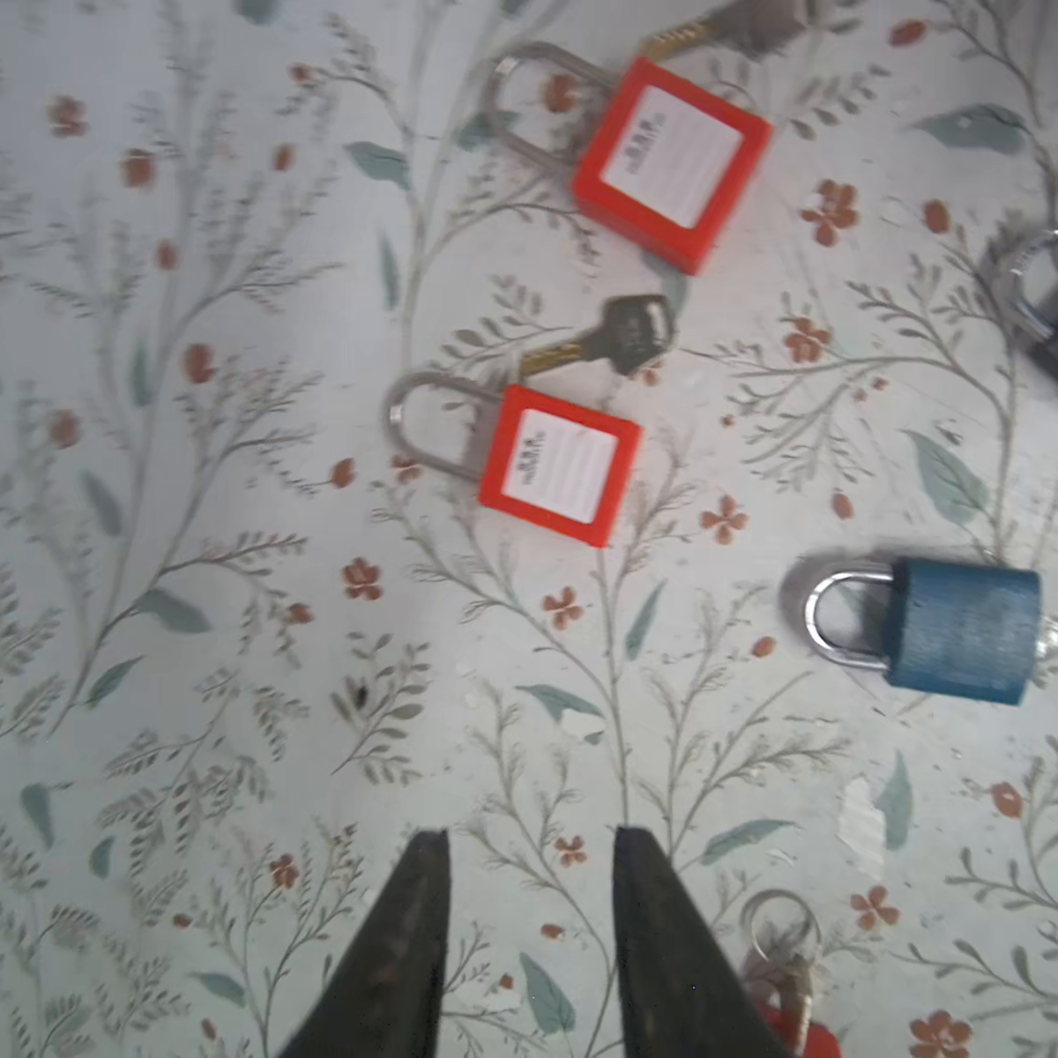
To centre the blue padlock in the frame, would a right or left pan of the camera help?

right

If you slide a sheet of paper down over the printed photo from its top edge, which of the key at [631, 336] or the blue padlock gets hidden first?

the key

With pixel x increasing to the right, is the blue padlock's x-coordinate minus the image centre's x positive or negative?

positive

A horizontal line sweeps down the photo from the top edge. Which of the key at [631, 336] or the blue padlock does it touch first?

the key

